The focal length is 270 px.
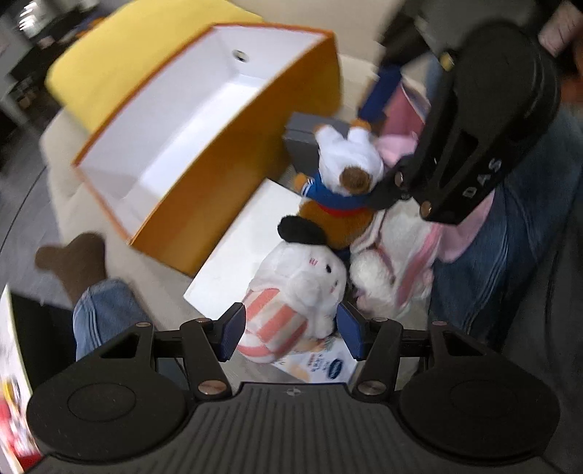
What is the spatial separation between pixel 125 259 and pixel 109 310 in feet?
0.386

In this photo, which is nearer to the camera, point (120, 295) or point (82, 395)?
point (82, 395)

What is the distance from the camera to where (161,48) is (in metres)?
0.423

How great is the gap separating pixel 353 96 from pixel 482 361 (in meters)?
0.421

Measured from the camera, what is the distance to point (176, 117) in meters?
0.389

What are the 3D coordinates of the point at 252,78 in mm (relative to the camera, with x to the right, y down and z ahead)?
(-67, -265, 387)

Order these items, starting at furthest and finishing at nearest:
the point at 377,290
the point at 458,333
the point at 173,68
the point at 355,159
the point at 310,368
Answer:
1. the point at 173,68
2. the point at 310,368
3. the point at 377,290
4. the point at 355,159
5. the point at 458,333

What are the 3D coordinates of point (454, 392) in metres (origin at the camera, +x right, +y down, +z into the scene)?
(0.040, 0.037, 0.053)

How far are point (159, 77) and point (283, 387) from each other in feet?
1.427

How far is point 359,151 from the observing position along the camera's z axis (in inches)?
6.80

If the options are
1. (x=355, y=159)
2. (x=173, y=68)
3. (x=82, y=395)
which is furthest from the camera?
(x=173, y=68)

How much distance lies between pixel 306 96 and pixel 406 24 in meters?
0.178

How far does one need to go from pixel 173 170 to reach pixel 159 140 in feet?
0.203

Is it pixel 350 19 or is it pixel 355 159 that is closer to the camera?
pixel 355 159

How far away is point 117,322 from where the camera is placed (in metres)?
0.269

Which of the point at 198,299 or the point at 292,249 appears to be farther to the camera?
the point at 198,299

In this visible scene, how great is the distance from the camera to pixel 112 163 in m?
0.333

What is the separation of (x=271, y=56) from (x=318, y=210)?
260mm

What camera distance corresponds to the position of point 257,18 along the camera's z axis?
18.46 inches

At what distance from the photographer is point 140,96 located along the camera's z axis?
0.317m

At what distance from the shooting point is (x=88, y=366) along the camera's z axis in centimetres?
5.6

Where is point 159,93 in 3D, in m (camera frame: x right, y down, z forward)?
(-0.205, -0.228, 0.340)

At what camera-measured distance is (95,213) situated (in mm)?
453
